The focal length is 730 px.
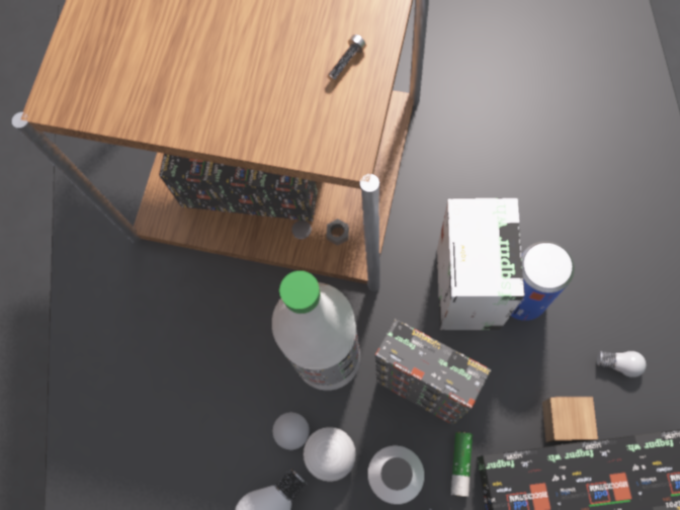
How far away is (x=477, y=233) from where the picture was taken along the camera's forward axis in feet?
2.354

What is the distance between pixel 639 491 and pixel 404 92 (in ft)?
1.725

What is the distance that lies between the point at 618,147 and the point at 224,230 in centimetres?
49.3

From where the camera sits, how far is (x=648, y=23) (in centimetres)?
95.4

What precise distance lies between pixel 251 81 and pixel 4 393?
1239 millimetres

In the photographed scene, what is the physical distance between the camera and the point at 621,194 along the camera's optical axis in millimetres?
885

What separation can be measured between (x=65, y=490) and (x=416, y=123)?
605 millimetres

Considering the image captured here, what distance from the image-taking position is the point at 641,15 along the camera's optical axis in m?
0.958

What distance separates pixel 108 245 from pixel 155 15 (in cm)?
35.5

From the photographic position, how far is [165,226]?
0.888 meters

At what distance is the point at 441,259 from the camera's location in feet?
2.669

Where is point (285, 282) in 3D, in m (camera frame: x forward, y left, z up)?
(0.561, 0.042, -0.021)

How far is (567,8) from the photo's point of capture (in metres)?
0.968

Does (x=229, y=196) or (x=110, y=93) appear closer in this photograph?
(x=110, y=93)

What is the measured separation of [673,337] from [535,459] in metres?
0.225

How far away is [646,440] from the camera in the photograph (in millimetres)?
748

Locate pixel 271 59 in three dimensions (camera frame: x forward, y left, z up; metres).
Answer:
(0.616, 0.058, 0.166)

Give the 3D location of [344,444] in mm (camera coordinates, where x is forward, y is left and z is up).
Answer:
(767, -5, -199)

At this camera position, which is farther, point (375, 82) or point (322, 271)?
point (322, 271)

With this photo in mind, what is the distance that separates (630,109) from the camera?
3.013 ft
